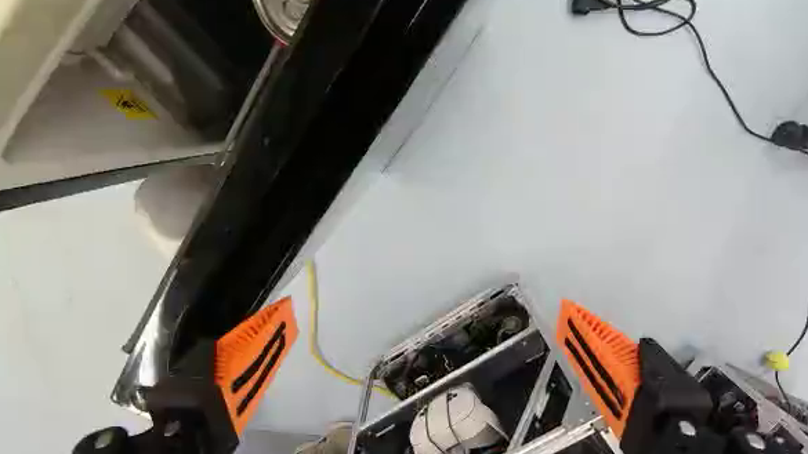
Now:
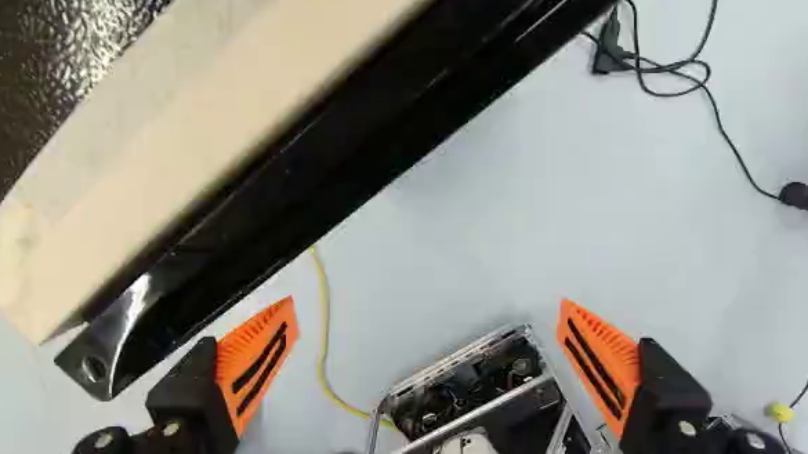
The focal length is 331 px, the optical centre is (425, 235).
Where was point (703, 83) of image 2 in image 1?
[689, 19]
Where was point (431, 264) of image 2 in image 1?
[415, 227]
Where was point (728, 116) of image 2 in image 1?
[716, 54]
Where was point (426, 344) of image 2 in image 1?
[415, 309]
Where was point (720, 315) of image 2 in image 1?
[712, 265]
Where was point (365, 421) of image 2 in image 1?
[360, 388]
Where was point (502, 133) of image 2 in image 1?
[479, 85]
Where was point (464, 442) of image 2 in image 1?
[450, 396]
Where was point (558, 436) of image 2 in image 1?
[541, 383]
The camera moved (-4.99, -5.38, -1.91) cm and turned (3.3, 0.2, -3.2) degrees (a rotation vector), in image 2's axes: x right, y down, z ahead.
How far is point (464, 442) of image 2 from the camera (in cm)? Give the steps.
Same point in image 1: (450, 396)
Lens distortion: small
Without the rotation = (450, 396) rotated by (-3.3, -0.2, 3.2) degrees = (440, 421)
Shift in x = 440 - 464 = -24 px
Pixels from centre = 440 - 425 = 15 px
Depth = (focal length · move right - pixels from centre · move ahead) / shift = (331 · (-4.99) - 15 · (-1.91)) / (-24) = (-1651.69 - (-28.65)) / (-24) = -1623.04 / (-24) = 67.6 cm
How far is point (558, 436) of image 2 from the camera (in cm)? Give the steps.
Same point in image 1: (541, 383)
Lens distortion: small
Without the rotation = (541, 383) rotated by (-3.3, -0.2, 3.2) degrees = (534, 413)
Shift in x = 534 - 558 = -24 px
Pixels from centre = 534 - 425 = 109 px
Depth = (focal length · move right - pixels from centre · move ahead) / shift = (331 · (-4.99) - 109 · (-1.91)) / (-24) = (-1651.69 - (-208.19)) / (-24) = -1443.5 / (-24) = 60.1 cm
